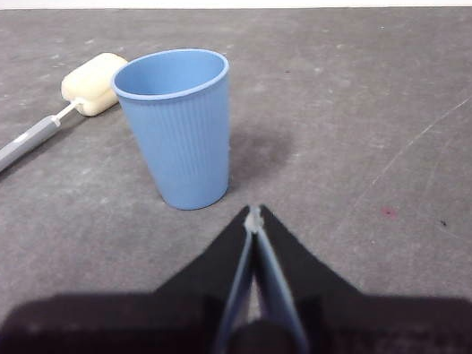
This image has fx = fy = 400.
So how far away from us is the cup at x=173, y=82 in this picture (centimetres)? 32 centimetres
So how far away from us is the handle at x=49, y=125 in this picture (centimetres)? 41 centimetres
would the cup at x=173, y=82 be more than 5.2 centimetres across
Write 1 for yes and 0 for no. 1
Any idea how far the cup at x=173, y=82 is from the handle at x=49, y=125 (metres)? 0.17 metres
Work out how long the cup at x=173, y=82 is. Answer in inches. 5 inches
